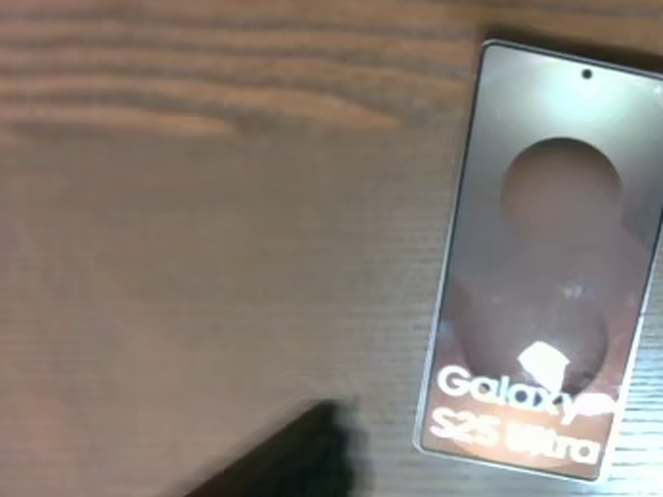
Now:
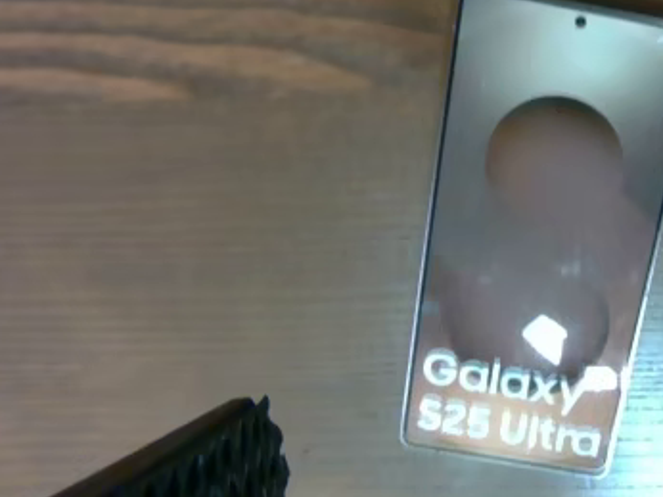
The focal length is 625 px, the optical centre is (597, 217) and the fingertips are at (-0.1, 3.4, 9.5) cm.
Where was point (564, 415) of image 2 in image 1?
[565, 425]
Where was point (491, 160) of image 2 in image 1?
[506, 193]
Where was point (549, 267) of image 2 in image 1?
[554, 290]
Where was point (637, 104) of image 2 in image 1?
[635, 146]
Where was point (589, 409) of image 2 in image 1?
[588, 420]
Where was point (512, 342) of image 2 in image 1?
[520, 357]
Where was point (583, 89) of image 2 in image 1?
[588, 132]
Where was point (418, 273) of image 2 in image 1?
[437, 294]
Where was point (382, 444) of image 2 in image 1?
[397, 449]
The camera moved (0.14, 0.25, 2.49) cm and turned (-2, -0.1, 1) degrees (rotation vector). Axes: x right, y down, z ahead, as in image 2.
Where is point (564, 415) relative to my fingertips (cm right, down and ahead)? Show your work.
In image 1: (565, 425)
Lens distortion: small
Without the rotation = (565, 425) rotated by (2, 0.1, -1) degrees = (570, 402)
Disparity in y = 402 - 415 = -13 px
Pixels from centre = 402 - 217 = 185 px
Depth = (focal length · move down - pixels from centre · move ahead) / disparity = (625 · 0.25 - 185 · 2.49) / (-13) = (156.25 - 460.65) / (-13) = -304.4 / (-13) = 23.4 cm
Right of the camera = (x - centre x) · depth / focal length = (564 - 597) · 23.4 / 625 = -1.2 cm
Down from the camera = (y - centre y) · depth / focal length = (415 - 217) · 23.4 / 625 = 7.4 cm
From the fingertips = (right, down, depth) - fingertips = (-1.2, 7.4, 23.4) - (-0.1, 3.4, 9.5) = (-1.1, 4.0, 13.9) cm
If I closed now, would that point be between the fingertips? no
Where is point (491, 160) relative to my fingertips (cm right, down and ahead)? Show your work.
In image 1: (506, 193)
Lens distortion: small, but the shift is too small to rely on once the turn is undone
Depth by eye ≈ 20.6 cm
Right of the camera = (x - centre x) · depth / focal length = (491 - 597) · 20.6 / 625 = -3.5 cm
Down from the camera = (y - centre y) · depth / focal length = (160 - 217) · 20.6 / 625 = -1.9 cm
From the fingertips = (right, down, depth) - fingertips = (-3.5, -1.9, 20.6) - (-0.1, 3.4, 9.5) = (-3.4, -5.3, 11.1) cm
If I closed now, would that point be between the fingertips? no
